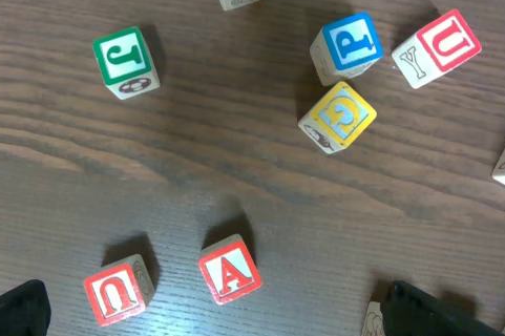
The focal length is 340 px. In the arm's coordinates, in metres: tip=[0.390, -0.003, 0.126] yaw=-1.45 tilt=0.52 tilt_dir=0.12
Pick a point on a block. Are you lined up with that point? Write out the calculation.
Block: at (444, 43)
Where the gripper would land: (210, 247)
Offset right in the image ~ 0.139 m
Offset up in the image ~ 0.121 m
Image right, in the arm's axes = (cos(yaw), sin(yaw)) = (cos(-1.45), sin(-1.45)) = (0.121, -0.993)
Image up, in the arm's axes = (-sin(yaw), cos(yaw)) = (0.993, 0.121)
Move = offset right * image right + offset up * image up = 0.139 * (0.121, -0.993) + 0.121 * (0.993, 0.121) = (0.137, -0.123) m
Target = tip + move = (0.390, -0.003) + (0.137, -0.123) = (0.527, -0.126) m
Length of the move = sqrt(0.137**2 + (-0.123)**2) = 0.184 m
Lined up (within 0.02 m)? 0.184 >= 0.02, so no
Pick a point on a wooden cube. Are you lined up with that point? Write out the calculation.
Wooden cube: at (341, 116)
Where the gripper would land: (210, 247)
Offset right in the image ~ 0.077 m
Offset up in the image ~ 0.077 m
Image right, in the arm's axes = (cos(yaw), sin(yaw)) = (cos(-1.45), sin(-1.45)) = (0.121, -0.993)
Image up, in the arm's axes = (-sin(yaw), cos(yaw)) = (0.993, 0.121)
Move = offset right * image right + offset up * image up = 0.077 * (0.121, -0.993) + 0.077 * (0.993, 0.121) = (0.086, -0.067) m
Target = tip + move = (0.390, -0.003) + (0.086, -0.067) = (0.476, -0.070) m
Length of the move = sqrt(0.086**2 + (-0.067)**2) = 0.109 m
Lined up (within 0.02 m)? 0.109 >= 0.02, so no
